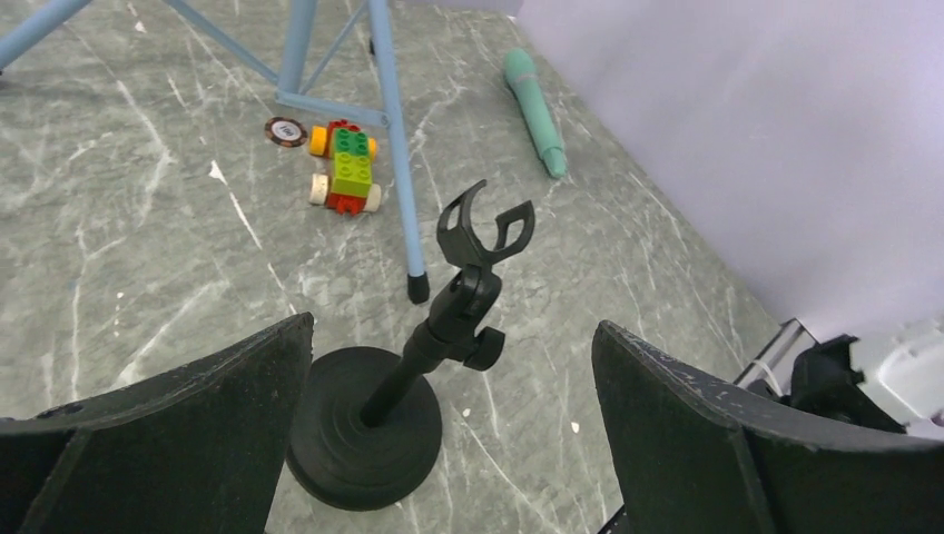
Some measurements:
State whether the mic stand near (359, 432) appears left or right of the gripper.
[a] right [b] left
b

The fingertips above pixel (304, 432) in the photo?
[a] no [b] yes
b

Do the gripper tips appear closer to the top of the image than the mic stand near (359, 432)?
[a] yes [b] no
a

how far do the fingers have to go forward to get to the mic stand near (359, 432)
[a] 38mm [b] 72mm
a

